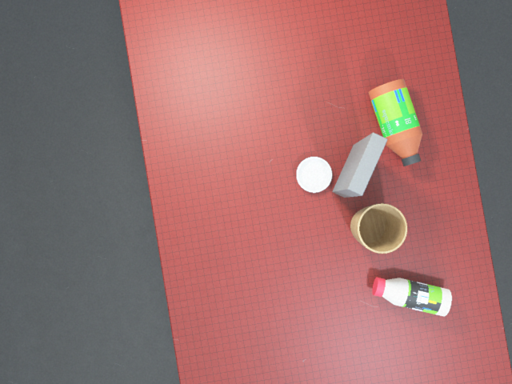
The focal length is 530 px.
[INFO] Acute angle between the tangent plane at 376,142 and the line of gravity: 90°
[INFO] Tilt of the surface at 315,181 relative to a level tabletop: 1°
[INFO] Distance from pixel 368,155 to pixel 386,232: 0.195 metres
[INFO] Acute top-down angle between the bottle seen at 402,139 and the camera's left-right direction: 72°
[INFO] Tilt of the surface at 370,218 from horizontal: 0°
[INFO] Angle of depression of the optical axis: 88°
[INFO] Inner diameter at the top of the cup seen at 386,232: 0.070 metres
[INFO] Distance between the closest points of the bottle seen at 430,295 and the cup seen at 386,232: 0.051 metres
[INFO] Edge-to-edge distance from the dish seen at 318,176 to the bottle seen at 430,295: 0.171 metres
